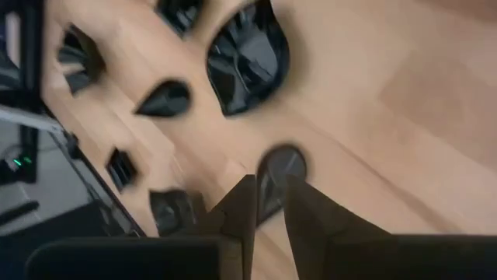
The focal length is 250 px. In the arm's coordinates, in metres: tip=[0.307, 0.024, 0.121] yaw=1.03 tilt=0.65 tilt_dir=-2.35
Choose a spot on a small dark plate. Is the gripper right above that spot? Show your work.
Small dark plate: at (283, 162)
Spot straight below the gripper: (352, 136)
Gap right in the image ≈ -0.059 m
Gap up in the image ≈ -0.031 m
Image right, in the arm's axes = (cos(yaw), sin(yaw)) = (cos(1.03), sin(1.03)) = (0.515, 0.857)
Image up, in the arm's axes = (-sin(yaw), cos(yaw)) = (-0.857, 0.515)
Move = gap right · image right + gap up · image up = -0.059 · (0.515, 0.857) + (-0.031) · (-0.857, 0.515) = (-0.004, -0.067) m
Goal = tip + move = (0.307, 0.024) + (-0.004, -0.067) = (0.303, -0.043) m
Distance to move = √((-0.004)² + (-0.067)²) = 0.067 m
Lined up (within 0.02 m)? 0.067 ≥ 0.02, so no
